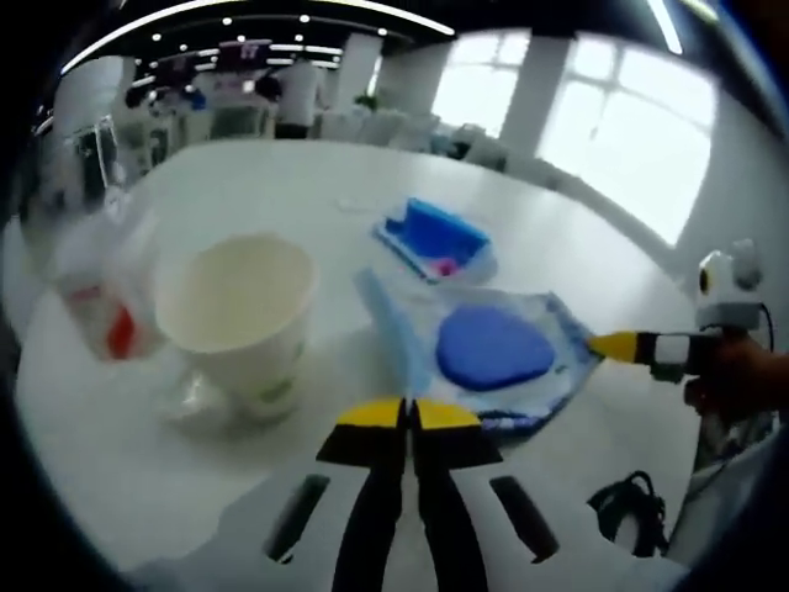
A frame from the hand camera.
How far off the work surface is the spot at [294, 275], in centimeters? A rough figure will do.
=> It's 8 cm up.
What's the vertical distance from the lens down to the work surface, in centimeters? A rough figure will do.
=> It's 15 cm up.
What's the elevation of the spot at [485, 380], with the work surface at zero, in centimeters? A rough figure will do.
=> It's 3 cm up.
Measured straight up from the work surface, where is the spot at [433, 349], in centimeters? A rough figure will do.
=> It's 3 cm up.
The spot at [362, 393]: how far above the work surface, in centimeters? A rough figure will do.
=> Its height is 0 cm.
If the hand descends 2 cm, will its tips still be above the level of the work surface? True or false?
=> True
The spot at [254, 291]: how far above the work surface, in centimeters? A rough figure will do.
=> It's 7 cm up.
